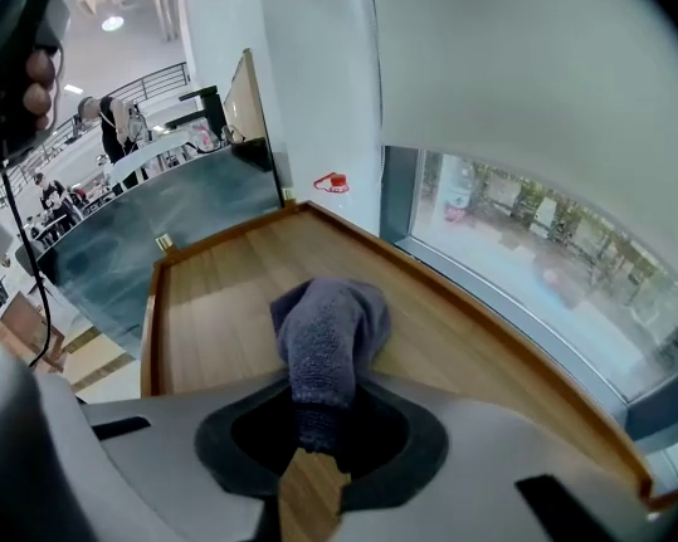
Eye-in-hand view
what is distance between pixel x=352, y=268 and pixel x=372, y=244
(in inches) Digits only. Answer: 1.8
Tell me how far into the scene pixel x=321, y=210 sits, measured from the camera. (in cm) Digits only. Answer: 31.7
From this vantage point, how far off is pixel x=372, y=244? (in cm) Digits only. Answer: 24.3
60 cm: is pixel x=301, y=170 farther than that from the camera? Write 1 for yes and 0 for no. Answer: 0
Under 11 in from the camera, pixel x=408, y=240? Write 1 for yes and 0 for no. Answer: 0
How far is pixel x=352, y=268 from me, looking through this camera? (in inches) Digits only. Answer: 8.8
